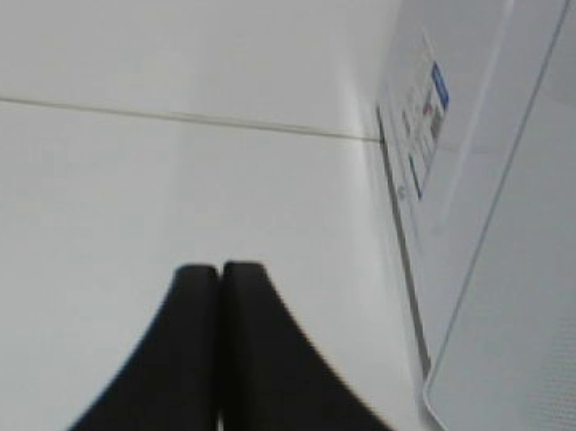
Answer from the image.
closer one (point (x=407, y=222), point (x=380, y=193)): point (x=407, y=222)
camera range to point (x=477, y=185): 32.8 cm
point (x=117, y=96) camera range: 59.0 cm
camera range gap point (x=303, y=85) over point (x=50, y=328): 22.6 cm
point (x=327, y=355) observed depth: 41.8 cm
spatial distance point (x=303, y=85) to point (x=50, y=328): 30.9 cm
